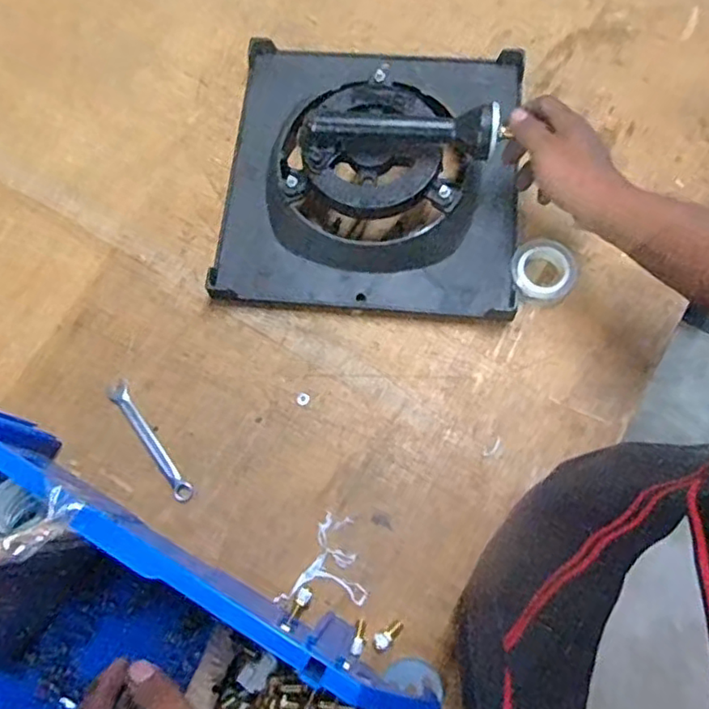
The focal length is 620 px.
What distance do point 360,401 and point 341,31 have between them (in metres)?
0.437

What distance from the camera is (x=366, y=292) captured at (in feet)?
2.004

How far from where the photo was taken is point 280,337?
61.8 cm

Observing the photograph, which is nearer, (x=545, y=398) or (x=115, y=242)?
(x=545, y=398)

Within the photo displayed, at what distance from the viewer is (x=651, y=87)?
2.219 feet

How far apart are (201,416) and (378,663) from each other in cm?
27.0

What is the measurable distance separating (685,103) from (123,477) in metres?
0.692

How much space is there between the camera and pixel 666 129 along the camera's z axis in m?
0.660

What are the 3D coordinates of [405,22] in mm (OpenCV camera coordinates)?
(60, -385, 722)

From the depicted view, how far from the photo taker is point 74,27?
731 mm

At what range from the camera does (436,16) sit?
0.718 m

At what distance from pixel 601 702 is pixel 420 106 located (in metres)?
0.524

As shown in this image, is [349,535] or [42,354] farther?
[42,354]

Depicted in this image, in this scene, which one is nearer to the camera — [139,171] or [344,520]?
[344,520]

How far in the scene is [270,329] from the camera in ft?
2.033

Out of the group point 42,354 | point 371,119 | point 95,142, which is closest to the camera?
point 371,119

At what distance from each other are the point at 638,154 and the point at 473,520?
0.418 meters

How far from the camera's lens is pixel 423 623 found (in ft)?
1.764

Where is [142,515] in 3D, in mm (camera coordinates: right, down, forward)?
(-191, 145, 564)

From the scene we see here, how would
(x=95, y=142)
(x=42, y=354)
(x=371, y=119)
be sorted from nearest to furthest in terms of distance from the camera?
(x=371, y=119)
(x=42, y=354)
(x=95, y=142)

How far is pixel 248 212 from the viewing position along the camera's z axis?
63.3cm

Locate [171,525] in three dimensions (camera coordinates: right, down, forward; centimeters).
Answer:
(-16.4, 15.4, 56.1)

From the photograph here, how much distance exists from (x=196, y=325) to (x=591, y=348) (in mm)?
387
